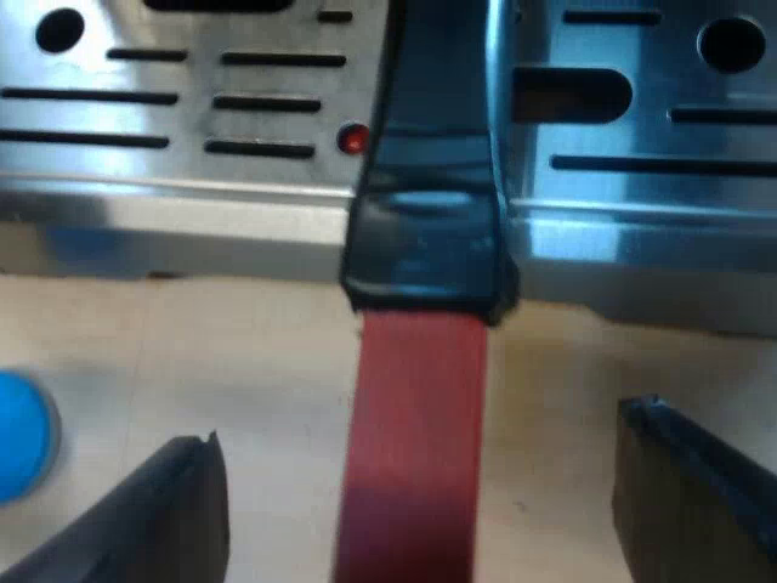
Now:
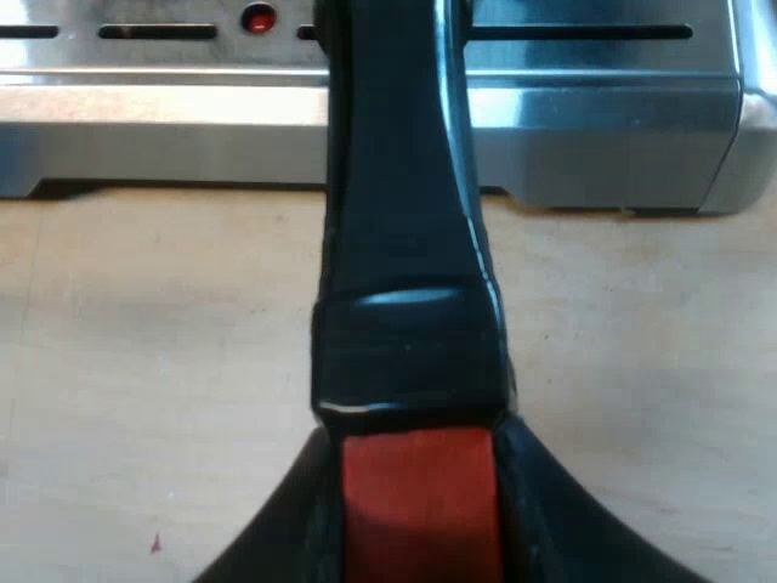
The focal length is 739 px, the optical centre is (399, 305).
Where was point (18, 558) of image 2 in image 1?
out of view
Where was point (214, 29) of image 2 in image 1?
[312, 148]
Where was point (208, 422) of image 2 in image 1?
[291, 502]
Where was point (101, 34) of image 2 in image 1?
[207, 148]
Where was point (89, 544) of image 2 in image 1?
out of view
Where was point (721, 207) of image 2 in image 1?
out of view
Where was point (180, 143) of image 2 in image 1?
[276, 253]
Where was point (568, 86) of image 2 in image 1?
[656, 225]
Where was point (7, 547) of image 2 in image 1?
out of view
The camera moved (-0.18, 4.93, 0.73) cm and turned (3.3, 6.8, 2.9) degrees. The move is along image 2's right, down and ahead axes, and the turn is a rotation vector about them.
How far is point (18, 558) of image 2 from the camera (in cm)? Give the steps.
Same point in image 1: out of view, so can't triangulate
Depth by eye ≈ 23.6 cm
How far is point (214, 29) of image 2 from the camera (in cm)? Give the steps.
Same point in image 1: (312, 148)
Lens distortion: small
With the camera's turn undone = (312, 148) rotated by (-3.3, -6.8, -2.9) degrees = (216, 196)
Disparity in y = 196 − 29 = 167 px
Pixels from centre = 196 − 305 = -109 px
Depth = (focal length × move down − pixels from centre × move ahead) ÷ disparity = (739 × 4.93 − (-109) × 0.73) ÷ 167 = (3643.27 − (-79.57)) ÷ 167 = 3722.84 ÷ 167 = 22.3 cm
